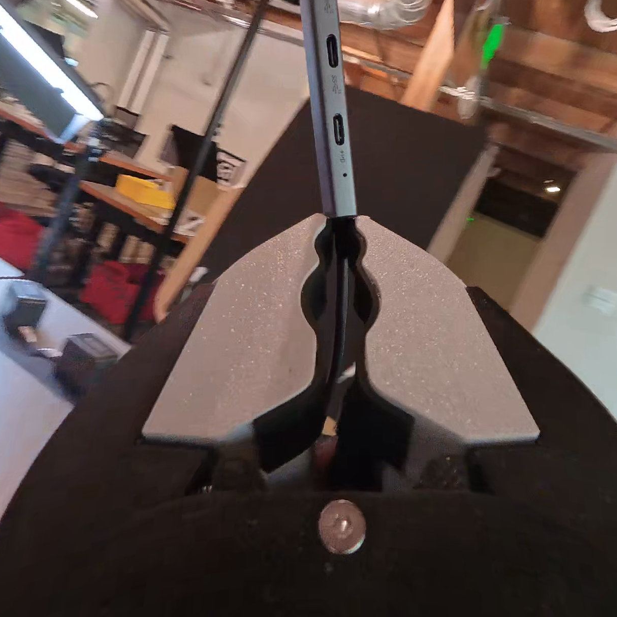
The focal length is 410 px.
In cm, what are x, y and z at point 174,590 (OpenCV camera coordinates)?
(-1.4, 2.9, 5.2)

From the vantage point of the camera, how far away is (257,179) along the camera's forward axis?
59.6 centimetres

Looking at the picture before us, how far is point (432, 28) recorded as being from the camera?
3.519m

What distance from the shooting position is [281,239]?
0.364 feet

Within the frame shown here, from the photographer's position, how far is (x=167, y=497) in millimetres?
63

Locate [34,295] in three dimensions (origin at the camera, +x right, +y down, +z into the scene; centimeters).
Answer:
(-44.3, -3.6, 71.3)

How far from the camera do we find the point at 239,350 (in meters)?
0.082

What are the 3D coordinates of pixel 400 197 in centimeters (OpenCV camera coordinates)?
(13.1, -16.2, 53.9)

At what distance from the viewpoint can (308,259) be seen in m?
0.104

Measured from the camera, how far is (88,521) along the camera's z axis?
62 mm

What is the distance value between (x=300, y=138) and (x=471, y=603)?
24.51 inches

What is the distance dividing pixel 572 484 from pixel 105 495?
2.59 inches

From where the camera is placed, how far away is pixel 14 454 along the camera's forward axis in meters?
0.509

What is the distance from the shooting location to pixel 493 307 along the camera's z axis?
8.8 cm
